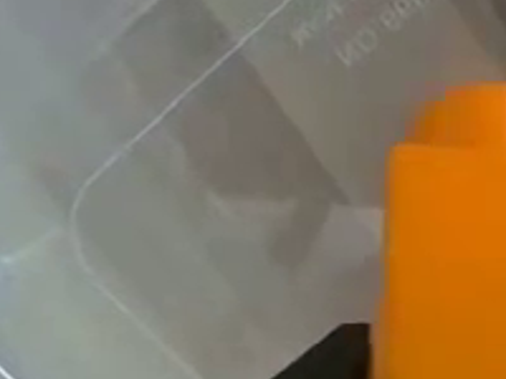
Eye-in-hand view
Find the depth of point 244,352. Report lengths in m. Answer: 0.159 meters
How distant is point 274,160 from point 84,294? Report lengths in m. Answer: 0.046 meters
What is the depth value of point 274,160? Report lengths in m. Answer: 0.145 meters
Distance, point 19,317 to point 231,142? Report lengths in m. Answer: 0.056 meters
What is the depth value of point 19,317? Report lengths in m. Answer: 0.169 meters
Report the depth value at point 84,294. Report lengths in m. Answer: 0.163 meters
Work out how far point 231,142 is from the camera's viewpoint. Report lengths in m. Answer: 0.146 meters
